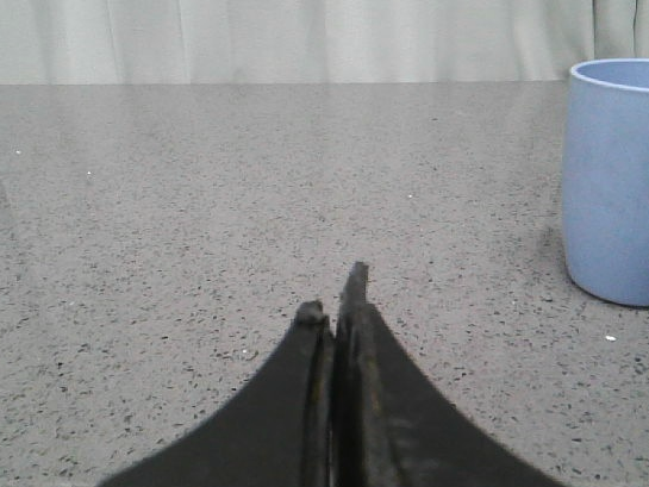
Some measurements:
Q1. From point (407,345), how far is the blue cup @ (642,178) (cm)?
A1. About 12.1 cm

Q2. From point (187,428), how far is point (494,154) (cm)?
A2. About 36.0 cm

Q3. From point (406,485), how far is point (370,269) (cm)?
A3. About 25.4 cm

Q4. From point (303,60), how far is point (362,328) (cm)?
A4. About 69.5 cm

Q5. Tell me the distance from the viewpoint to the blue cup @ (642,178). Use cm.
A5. About 24.0 cm

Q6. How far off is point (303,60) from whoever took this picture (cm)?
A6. About 74.8 cm

